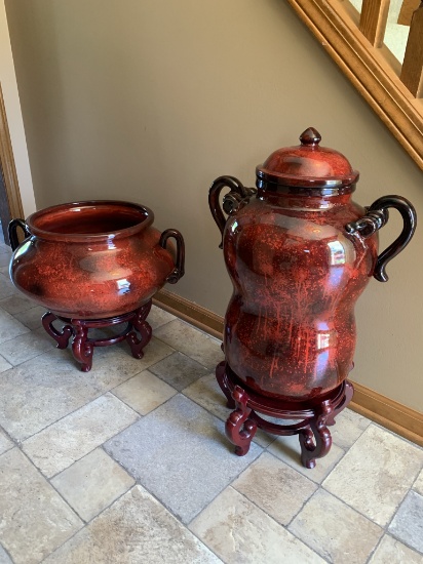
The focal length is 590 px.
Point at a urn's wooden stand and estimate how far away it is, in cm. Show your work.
Location: (280, 410)
Opposite edges: (228, 406), (334, 424)
Apparent size = √((334 - 228)² + (424 - 406)²) = 108 px
Physical size ≈ 27.9 cm
Depth = focal length · physical size / apparent size = 590 · 27.9 / 108 = 152.4 cm
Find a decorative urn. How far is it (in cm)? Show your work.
Location: (296, 290)
Opposite edges: (302, 459), (314, 130)
Apparent size = √((314 - 302)² + (459 - 130)²) = 329 px
Physical size ≈ 76.8 cm
Depth = focal length · physical size / apparent size = 590 · 76.8 / 329 = 137.7 cm
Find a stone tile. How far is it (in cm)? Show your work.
Location: (179, 455)
Opposite edges: (121, 433), (234, 476)
Apparent size = √((234 - 121)² + (476 - 433)²) = 121 px
Physical size ≈ 32.8 cm
Depth = focal length · physical size / apparent size = 590 · 32.8 / 121 = 159.9 cm
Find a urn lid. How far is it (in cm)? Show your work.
Location: (307, 165)
Opposite edges: (256, 168), (356, 170)
Apparent size = √((356 - 256)² + (170 - 168)²) = 100 px
Physical size ≈ 22.5 cm
Depth = focal length · physical size / apparent size = 590 · 22.5 / 100 = 132.8 cm
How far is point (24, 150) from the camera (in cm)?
266.8
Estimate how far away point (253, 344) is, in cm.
146.1
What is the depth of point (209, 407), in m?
1.785
